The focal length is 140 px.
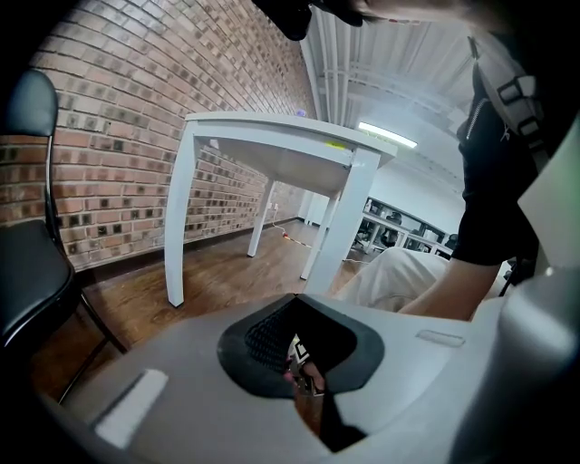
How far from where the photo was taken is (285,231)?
2356 mm

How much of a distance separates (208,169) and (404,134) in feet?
12.403

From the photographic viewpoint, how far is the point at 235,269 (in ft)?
2.942

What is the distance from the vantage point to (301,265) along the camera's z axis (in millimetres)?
1304

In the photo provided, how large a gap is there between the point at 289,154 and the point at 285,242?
5.157 feet

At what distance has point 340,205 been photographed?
10.00 inches

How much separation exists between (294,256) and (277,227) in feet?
3.544

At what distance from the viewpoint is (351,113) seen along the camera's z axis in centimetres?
233.8

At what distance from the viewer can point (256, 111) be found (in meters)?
0.929

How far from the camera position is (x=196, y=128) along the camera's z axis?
301 millimetres

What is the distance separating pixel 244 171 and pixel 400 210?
12.724 ft

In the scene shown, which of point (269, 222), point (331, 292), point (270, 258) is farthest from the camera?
point (269, 222)

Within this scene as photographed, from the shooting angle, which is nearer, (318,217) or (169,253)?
(169,253)

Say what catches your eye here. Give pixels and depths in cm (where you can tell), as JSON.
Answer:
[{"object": "brick wall", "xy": [136, 108]}, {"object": "white table", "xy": [271, 135], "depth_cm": 26.6}]

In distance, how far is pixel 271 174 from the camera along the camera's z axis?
92.6 cm

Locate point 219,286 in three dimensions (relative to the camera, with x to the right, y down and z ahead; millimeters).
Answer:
(-413, 337, 687)

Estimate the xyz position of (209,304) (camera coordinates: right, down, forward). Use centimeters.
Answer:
(-39.9, 37.4, 54.9)

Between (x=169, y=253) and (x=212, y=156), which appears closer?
(x=169, y=253)
